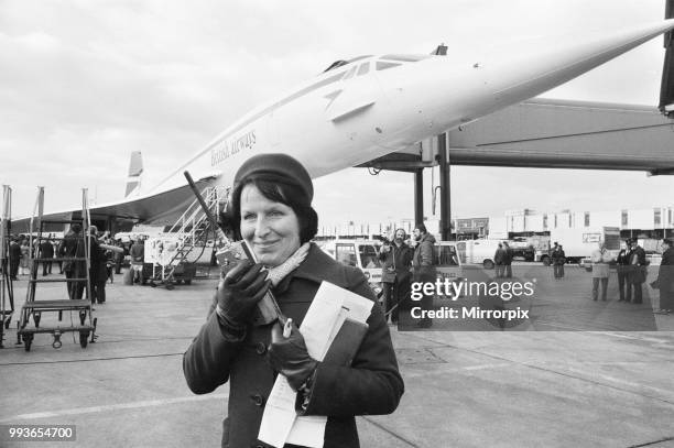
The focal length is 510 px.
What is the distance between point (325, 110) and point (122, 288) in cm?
1082

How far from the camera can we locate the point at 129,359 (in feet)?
20.5

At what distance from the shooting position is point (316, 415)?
1438 millimetres

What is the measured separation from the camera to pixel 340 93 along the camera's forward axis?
25.2 feet

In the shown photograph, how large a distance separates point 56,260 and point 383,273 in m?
5.35

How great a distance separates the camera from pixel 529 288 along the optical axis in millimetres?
9242

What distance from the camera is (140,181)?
3266cm

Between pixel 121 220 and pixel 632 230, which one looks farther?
pixel 632 230

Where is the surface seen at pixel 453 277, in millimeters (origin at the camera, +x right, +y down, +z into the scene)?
(2886, 1340, 12727)

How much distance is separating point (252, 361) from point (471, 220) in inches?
3114

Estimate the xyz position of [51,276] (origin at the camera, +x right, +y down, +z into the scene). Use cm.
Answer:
(-1113, 206, 1995)

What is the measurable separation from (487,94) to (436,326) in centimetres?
426

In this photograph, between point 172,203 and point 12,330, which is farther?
point 172,203

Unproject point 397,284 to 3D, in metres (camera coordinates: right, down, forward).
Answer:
(1.11, 1.12, 9.46)

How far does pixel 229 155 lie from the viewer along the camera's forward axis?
10.5 meters

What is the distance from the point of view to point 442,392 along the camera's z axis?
16.6 feet

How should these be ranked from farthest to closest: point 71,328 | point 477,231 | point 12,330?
1. point 477,231
2. point 12,330
3. point 71,328

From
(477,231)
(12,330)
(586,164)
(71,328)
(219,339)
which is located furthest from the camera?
(477,231)

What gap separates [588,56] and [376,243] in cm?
726

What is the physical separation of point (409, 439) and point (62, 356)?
4747 millimetres

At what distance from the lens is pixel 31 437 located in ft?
12.4

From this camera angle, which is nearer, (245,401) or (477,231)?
(245,401)

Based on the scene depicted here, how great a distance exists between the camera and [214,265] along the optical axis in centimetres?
2344
